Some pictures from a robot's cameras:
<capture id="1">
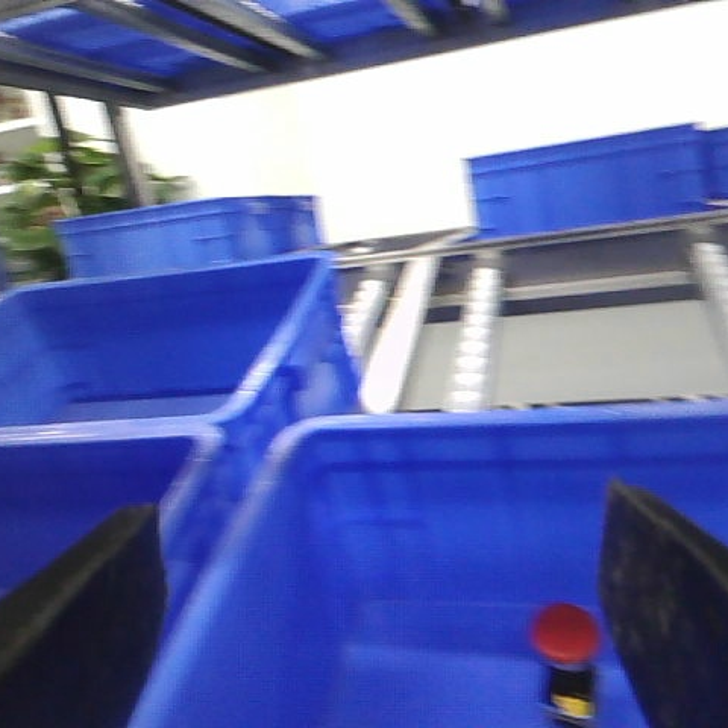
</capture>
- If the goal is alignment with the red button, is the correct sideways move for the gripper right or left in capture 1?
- Right
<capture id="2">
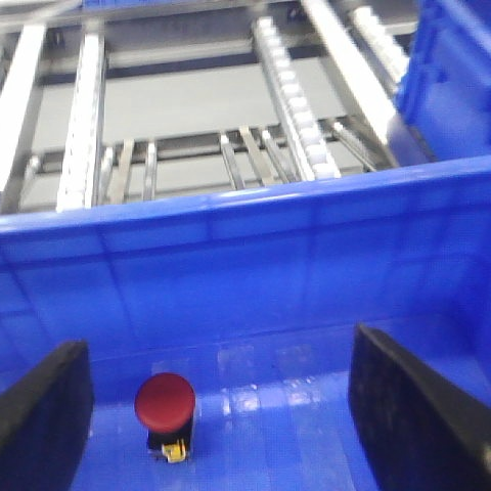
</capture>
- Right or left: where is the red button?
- Left
